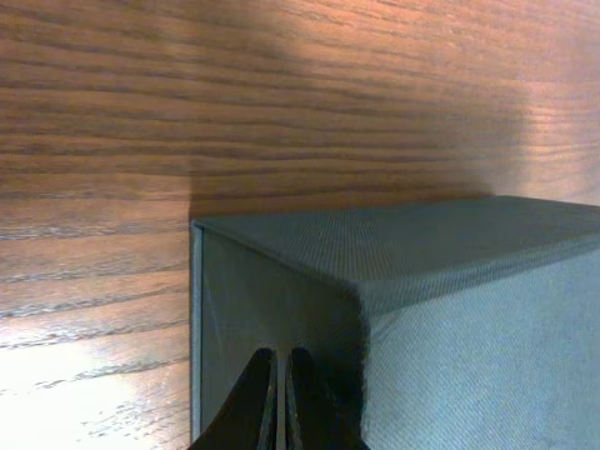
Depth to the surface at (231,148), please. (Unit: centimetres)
14.2
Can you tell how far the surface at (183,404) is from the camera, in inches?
5.9
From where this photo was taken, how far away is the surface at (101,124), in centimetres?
11.5
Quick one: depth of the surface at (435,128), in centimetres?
21.0
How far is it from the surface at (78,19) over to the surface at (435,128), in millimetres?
165
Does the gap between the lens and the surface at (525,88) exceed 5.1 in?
yep
